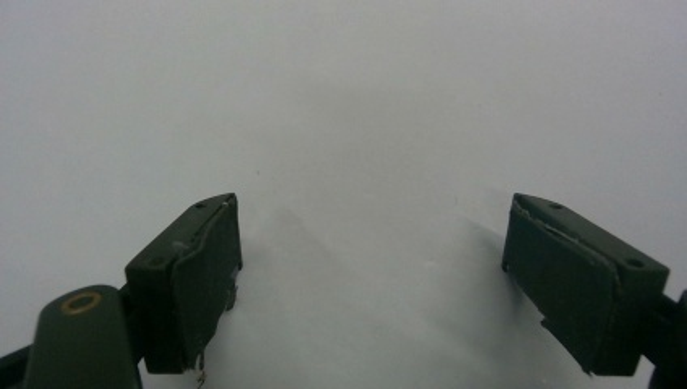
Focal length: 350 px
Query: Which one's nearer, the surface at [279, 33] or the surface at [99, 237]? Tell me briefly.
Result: The surface at [99, 237], I think.
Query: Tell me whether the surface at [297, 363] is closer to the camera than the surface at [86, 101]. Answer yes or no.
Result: yes
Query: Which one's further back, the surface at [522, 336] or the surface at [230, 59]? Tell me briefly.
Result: The surface at [230, 59], by depth.
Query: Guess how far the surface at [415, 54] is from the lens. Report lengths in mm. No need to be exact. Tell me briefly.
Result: 159 millimetres, roughly.
